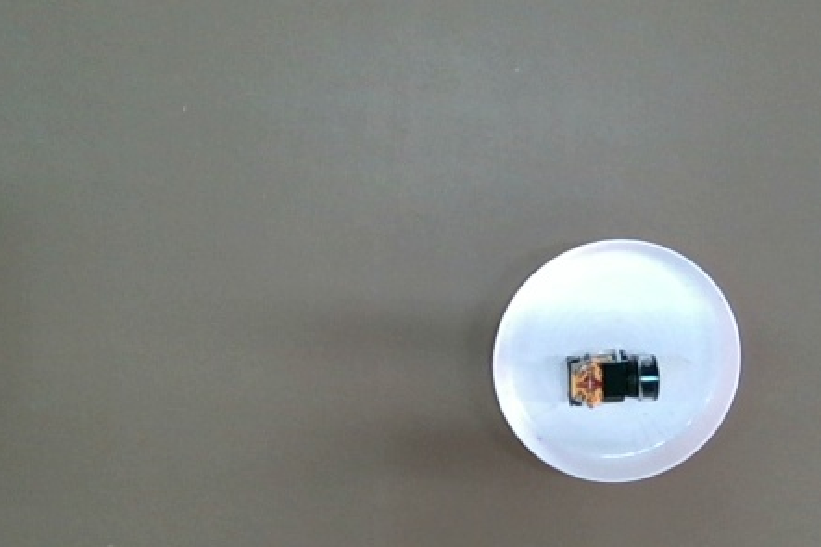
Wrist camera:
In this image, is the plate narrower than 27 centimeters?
yes
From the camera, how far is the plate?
~54.1 centimeters
